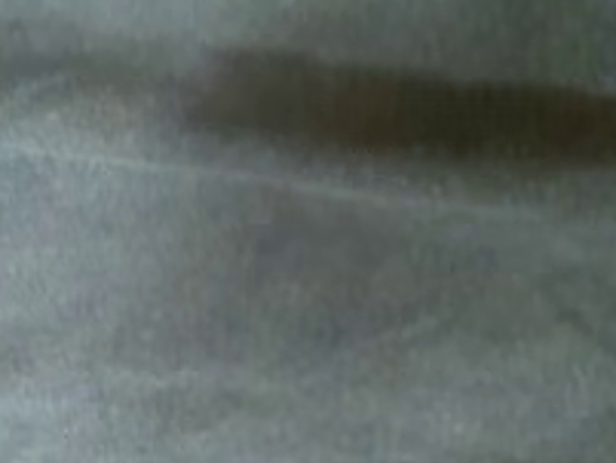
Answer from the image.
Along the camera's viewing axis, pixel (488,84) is 0.175 m out.
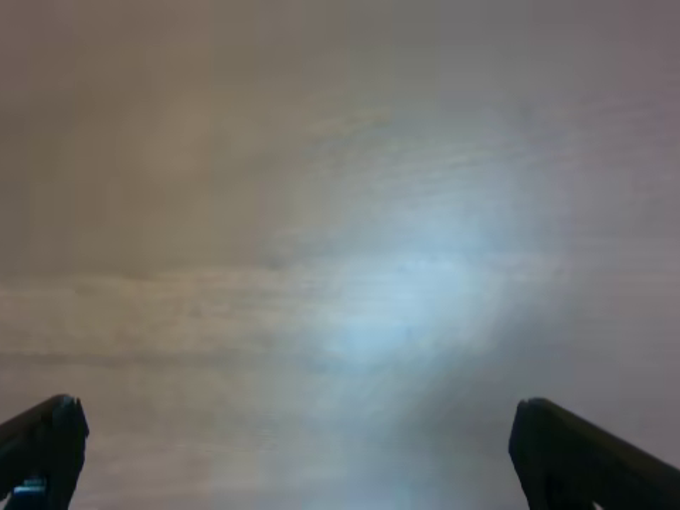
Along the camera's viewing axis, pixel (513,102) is 0.371 m out.
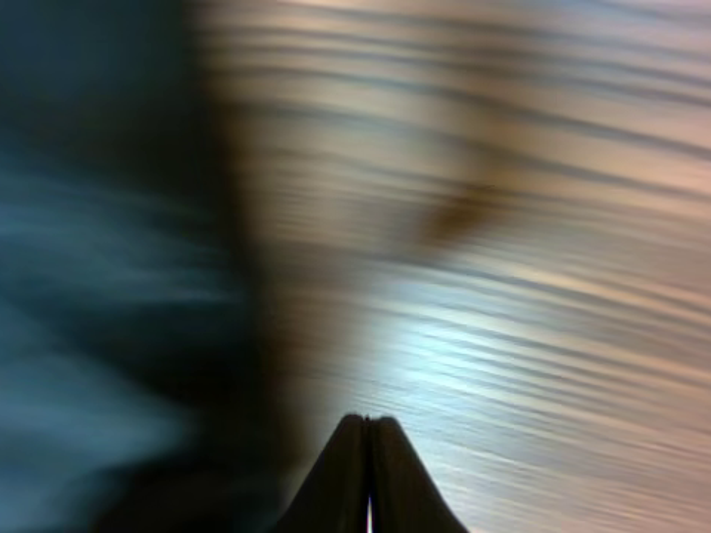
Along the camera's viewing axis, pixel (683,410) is 0.121 m out.
